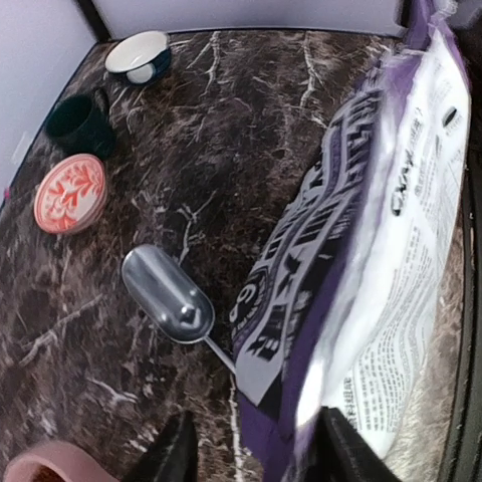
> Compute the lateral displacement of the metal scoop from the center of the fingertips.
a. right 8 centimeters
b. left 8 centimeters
b
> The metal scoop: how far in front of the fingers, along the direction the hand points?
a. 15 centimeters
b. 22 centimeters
b
